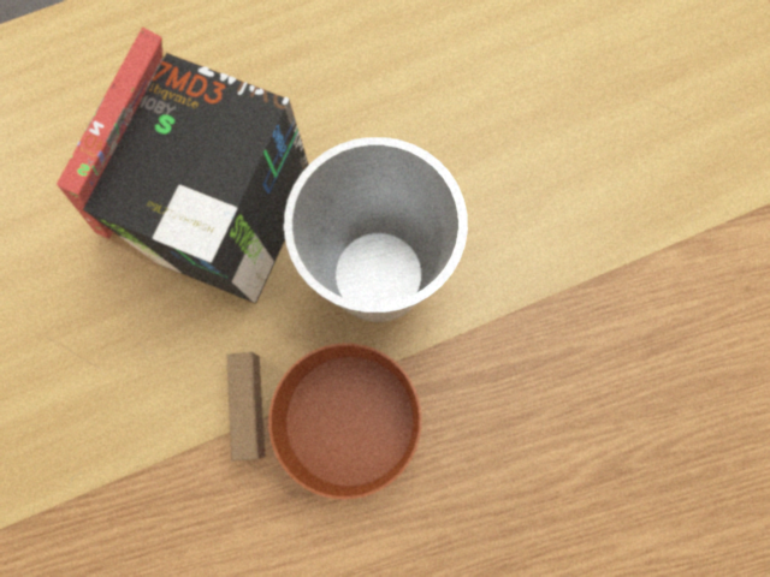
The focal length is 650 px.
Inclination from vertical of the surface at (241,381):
90 deg
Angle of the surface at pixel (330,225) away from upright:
7 deg
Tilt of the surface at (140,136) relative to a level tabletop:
0 deg
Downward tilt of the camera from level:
78 deg
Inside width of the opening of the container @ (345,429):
2.8 inches
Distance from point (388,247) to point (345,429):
4.2 inches
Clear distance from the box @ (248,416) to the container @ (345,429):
0.4 inches
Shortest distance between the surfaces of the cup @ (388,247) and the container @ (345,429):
0.5 inches
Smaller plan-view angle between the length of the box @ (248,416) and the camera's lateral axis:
84 deg
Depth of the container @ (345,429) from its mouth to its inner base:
1.5 inches
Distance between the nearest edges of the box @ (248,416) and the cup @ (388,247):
2.0 inches
